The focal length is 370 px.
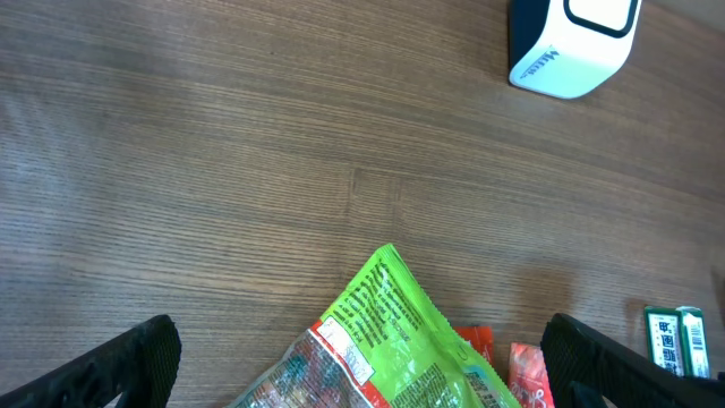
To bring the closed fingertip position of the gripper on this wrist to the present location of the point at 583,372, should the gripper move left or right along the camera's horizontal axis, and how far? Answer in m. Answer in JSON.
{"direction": "right", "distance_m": 0.048}

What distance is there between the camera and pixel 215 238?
234 mm

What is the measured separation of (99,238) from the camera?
214 millimetres

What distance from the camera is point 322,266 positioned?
25.2 cm

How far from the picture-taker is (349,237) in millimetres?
262

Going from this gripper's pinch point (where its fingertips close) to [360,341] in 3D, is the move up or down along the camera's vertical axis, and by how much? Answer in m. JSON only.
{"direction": "down", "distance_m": 0.049}

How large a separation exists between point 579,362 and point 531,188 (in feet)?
0.874

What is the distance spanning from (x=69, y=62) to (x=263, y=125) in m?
0.123

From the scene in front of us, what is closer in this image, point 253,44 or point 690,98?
point 253,44

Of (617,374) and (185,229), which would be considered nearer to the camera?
(617,374)

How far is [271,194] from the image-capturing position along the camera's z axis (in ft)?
0.824

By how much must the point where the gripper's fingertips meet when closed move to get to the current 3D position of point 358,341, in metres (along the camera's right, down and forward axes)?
(-0.002, 0.048, 0.126)

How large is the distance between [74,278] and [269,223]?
11.2 cm

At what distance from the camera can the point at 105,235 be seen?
21.6cm

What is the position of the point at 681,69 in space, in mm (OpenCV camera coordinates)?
(372, -159, 426)

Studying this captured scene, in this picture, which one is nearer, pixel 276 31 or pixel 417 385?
pixel 417 385

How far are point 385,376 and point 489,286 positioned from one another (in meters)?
0.114

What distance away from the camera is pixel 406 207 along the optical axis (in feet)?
0.921

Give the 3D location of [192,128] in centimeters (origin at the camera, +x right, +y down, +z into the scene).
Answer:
(-11.4, -5.1, 24.4)

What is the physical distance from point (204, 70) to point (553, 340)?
0.855 ft

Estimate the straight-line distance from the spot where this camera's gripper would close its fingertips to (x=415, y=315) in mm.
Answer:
147

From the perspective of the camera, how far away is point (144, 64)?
243 mm

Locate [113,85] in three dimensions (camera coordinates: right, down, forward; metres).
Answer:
(-0.161, -0.077, 0.234)

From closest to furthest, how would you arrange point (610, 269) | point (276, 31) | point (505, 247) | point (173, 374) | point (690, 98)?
point (173, 374) → point (276, 31) → point (505, 247) → point (610, 269) → point (690, 98)

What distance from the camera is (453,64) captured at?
1.059 feet

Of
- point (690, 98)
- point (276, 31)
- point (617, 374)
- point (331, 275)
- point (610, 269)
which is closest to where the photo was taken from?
point (617, 374)

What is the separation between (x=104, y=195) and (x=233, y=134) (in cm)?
8.6
